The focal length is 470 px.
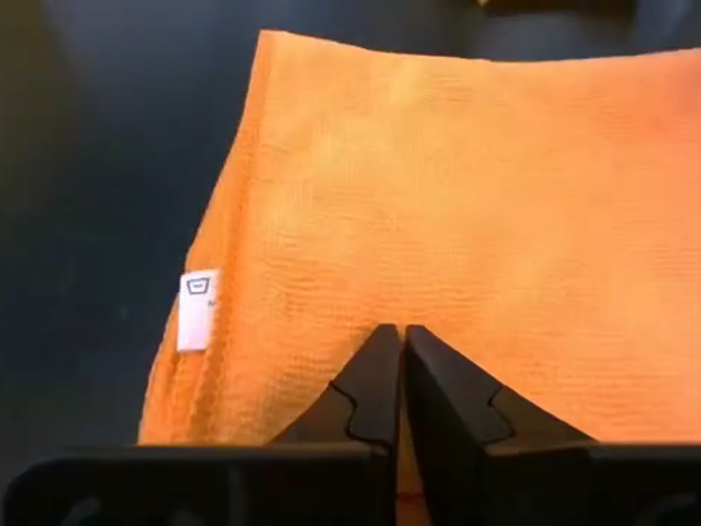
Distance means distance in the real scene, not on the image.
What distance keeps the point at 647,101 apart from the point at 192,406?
0.608ft

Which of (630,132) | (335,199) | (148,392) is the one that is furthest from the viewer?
(630,132)

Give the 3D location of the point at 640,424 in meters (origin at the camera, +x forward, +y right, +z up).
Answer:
(0.113, 0.071, -0.040)

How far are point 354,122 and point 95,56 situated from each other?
9.7cm

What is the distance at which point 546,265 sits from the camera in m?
0.136

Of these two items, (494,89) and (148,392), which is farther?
(494,89)

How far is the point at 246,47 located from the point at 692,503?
0.624 ft

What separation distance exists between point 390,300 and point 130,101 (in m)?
0.110

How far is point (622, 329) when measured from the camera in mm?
127

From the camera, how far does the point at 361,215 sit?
13.9cm

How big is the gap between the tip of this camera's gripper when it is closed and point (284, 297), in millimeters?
35

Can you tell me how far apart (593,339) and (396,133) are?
0.087m

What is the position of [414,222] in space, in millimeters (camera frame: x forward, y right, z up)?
(139, 19, 12)

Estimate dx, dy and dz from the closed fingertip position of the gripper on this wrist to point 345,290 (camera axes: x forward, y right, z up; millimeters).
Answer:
(17, -13, 13)

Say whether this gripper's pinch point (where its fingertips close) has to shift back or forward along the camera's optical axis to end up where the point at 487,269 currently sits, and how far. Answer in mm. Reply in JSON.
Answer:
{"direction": "forward", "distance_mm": 24}

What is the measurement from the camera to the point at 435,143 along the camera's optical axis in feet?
0.516

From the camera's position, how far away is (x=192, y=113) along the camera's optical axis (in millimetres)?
159

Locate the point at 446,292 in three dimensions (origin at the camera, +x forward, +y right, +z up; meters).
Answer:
(0.129, 0.026, -0.008)

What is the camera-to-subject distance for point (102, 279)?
0.404ft

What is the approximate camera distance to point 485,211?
145 millimetres

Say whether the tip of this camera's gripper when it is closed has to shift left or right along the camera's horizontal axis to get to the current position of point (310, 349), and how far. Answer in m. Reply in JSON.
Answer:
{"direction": "left", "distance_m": 0.022}

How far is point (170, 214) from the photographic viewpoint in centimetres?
13.6

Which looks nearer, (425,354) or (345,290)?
(425,354)

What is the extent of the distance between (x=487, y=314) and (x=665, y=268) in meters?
0.060

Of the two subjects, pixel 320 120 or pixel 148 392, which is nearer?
pixel 148 392

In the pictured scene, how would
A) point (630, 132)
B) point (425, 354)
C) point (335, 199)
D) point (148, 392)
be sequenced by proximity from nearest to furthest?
point (425, 354) < point (148, 392) < point (335, 199) < point (630, 132)

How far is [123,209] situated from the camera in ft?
0.444
